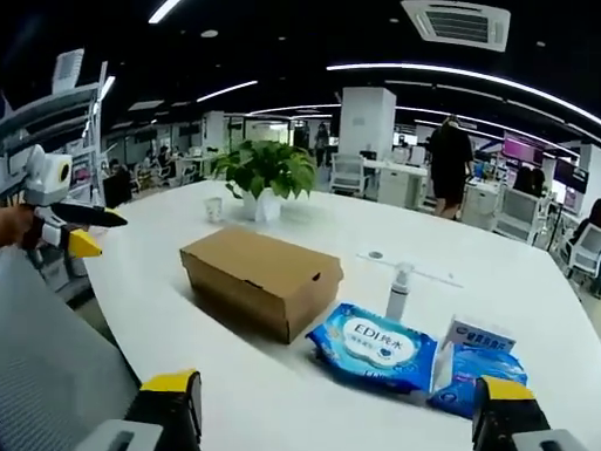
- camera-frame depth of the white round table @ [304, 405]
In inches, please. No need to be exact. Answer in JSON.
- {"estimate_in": 10}
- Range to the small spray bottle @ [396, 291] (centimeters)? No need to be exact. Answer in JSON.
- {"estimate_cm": 35}
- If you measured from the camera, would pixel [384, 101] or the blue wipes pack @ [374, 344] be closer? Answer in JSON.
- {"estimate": "blue wipes pack @ [374, 344]"}
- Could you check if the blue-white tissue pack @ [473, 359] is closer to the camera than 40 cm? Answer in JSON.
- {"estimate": true}
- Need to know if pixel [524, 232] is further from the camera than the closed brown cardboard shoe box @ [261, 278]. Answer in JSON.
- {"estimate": true}
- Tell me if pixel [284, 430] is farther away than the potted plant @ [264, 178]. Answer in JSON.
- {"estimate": false}
